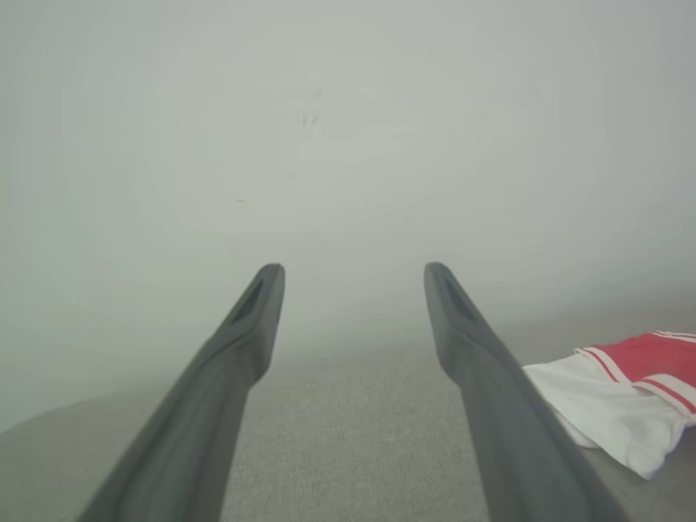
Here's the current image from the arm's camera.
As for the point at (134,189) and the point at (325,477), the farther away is the point at (134,189).
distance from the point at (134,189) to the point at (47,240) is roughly 5.5 in
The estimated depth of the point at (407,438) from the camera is 11.0 in.
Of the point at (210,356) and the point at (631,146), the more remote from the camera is the point at (631,146).
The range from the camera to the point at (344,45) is 16.7 in.
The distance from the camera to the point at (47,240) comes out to 18.6 in.
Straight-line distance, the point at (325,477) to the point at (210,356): 9.1 in.
